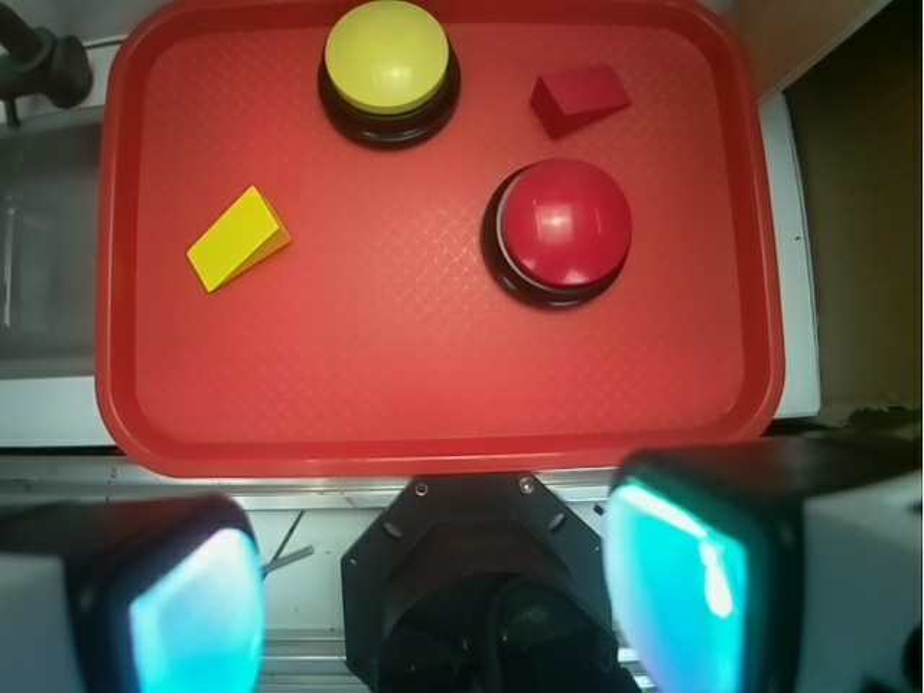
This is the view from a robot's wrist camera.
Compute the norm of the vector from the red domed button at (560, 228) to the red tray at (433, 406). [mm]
124 mm.
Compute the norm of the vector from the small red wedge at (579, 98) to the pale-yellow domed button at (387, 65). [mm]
115 mm.
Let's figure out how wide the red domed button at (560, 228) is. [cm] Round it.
7 cm.
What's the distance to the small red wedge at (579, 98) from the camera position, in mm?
280 mm.
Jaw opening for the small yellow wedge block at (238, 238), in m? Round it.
0.03 m.
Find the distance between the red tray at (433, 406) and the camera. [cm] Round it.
28 cm.
